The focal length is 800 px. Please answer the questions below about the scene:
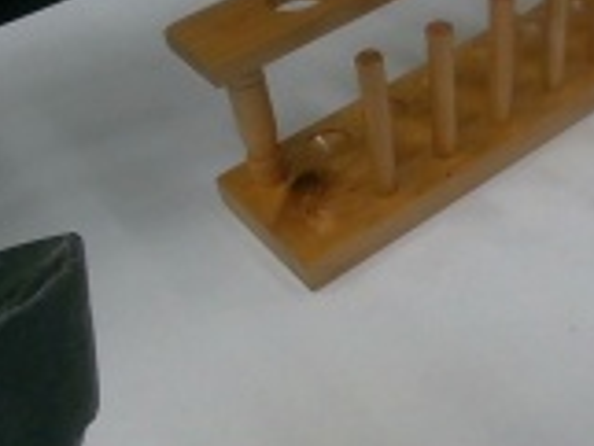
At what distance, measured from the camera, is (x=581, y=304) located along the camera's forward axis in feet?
0.877

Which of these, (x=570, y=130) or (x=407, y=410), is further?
(x=570, y=130)

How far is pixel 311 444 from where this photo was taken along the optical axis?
0.251 meters

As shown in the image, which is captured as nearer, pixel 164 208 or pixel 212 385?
pixel 212 385

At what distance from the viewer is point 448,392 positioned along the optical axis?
25.4 cm

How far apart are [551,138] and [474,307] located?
9.8 cm

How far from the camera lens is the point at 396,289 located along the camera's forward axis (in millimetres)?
290

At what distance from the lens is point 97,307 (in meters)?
0.312

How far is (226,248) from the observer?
0.322 metres

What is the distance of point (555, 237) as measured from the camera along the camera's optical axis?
0.292 m

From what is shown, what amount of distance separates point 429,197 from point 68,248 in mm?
230

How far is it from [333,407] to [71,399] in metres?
0.181

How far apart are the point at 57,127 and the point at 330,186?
0.533 feet

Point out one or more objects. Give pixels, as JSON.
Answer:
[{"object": "wooden rack", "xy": [459, 79]}]

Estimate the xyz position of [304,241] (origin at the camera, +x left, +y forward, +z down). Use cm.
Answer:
(-0.4, 29.6, 0.7)

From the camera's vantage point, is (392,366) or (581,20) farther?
(581,20)

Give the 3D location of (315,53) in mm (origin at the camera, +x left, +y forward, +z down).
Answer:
(-11, 415, -87)

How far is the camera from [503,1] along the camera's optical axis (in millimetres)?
282
